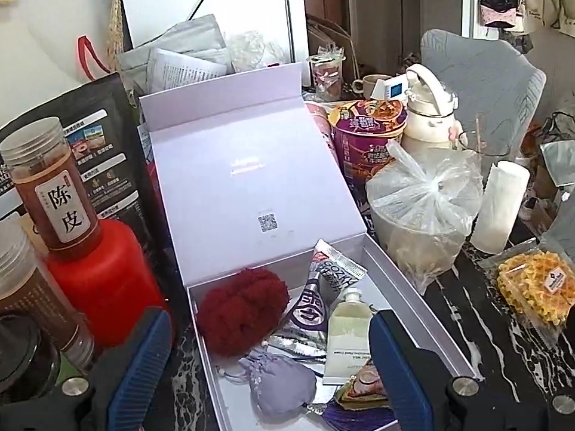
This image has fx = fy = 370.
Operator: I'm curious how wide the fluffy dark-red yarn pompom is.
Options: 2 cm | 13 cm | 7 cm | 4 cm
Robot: 7 cm
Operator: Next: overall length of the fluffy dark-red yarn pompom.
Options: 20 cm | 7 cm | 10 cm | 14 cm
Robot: 10 cm
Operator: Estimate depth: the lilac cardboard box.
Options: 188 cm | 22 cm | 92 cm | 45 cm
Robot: 45 cm
